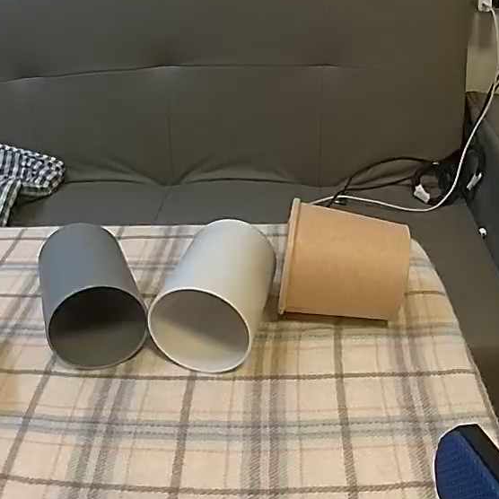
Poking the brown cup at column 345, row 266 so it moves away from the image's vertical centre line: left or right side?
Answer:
left
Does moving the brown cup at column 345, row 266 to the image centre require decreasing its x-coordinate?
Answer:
yes
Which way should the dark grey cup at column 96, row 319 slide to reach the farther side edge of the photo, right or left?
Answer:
right
